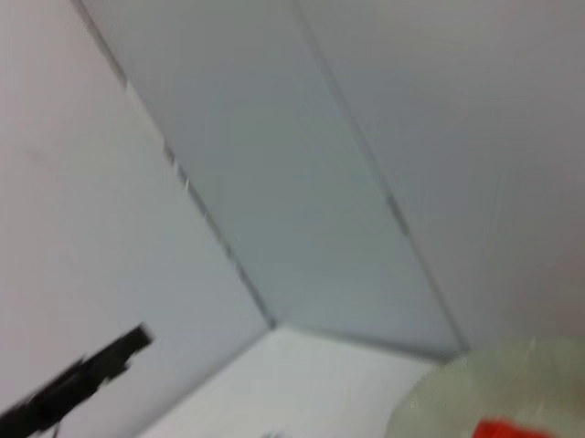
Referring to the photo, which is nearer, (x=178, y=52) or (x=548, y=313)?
(x=548, y=313)

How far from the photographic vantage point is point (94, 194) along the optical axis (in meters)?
0.784

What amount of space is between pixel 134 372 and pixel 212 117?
403mm

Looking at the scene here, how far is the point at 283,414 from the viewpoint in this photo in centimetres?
68.1

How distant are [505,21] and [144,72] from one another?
1.732ft

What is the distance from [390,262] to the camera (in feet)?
1.964

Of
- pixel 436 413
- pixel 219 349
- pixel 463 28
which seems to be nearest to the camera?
pixel 463 28

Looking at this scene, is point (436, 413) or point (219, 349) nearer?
point (436, 413)

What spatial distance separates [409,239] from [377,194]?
0.056 meters

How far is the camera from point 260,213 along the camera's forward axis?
749mm

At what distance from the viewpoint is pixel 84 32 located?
2.550 ft

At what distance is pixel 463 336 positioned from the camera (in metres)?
0.581

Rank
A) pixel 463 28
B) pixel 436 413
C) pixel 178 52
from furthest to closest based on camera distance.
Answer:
pixel 178 52, pixel 436 413, pixel 463 28

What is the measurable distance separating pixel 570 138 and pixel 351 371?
42.2 centimetres

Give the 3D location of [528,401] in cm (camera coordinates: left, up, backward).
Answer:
(-20.1, -15.8, -48.7)

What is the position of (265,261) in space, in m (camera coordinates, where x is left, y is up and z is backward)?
(0.049, -0.062, -0.824)

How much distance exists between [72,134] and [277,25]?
1.287 feet

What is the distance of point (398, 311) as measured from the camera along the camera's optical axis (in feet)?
2.108

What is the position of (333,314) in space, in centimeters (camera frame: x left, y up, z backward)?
(-4.8, -13.1, -76.6)

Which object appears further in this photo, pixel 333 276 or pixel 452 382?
pixel 333 276

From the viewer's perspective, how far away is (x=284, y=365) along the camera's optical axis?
79.6cm

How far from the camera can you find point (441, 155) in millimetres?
461

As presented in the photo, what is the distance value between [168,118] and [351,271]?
0.341m
